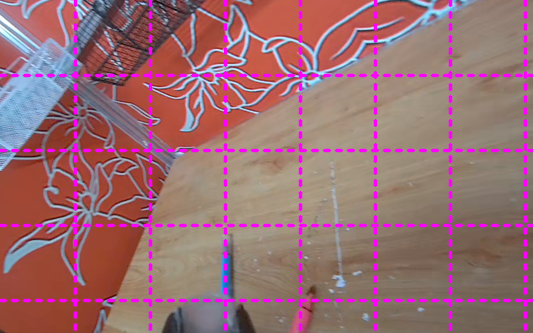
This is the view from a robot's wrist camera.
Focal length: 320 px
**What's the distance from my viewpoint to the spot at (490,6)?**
463 millimetres.

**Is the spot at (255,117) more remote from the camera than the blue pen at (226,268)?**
Yes.

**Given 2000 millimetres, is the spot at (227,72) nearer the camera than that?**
Yes.

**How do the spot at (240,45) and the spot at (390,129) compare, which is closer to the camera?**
The spot at (390,129).

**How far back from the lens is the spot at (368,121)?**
494 millimetres.

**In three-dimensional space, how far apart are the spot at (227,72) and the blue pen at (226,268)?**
397 millimetres.

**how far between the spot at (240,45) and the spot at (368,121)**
299 millimetres.

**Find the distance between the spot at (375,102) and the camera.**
504 millimetres.

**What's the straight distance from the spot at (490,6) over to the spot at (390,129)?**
194 millimetres.

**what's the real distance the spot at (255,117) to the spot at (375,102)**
296 millimetres.

